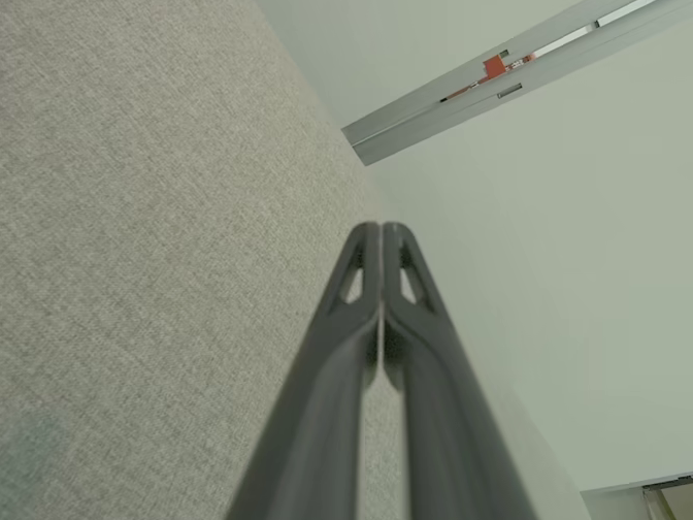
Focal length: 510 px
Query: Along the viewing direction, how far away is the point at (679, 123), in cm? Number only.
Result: 66.2
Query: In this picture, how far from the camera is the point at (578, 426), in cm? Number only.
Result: 108.0
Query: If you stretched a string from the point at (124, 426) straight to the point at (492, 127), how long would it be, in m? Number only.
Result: 0.658
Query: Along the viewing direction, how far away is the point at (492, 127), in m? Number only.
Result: 0.714
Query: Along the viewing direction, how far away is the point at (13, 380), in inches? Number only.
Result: 6.1
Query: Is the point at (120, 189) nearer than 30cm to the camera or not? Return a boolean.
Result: true
